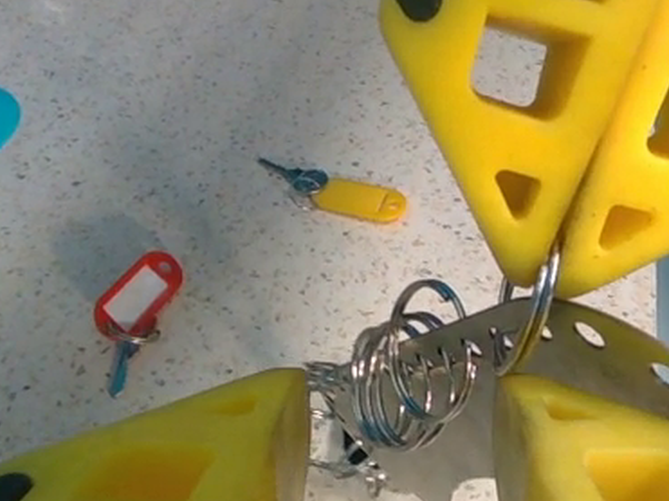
For a viewer looking at a mirror reflection of this photo, which item sits on the right-hand side, the red key at pixel (139, 298) or the yellow key at pixel (352, 200)? Answer: the red key
Should a hand pushing the red key at pixel (139, 298) toward the gripper rest on its left side, camera's view? Answer: yes
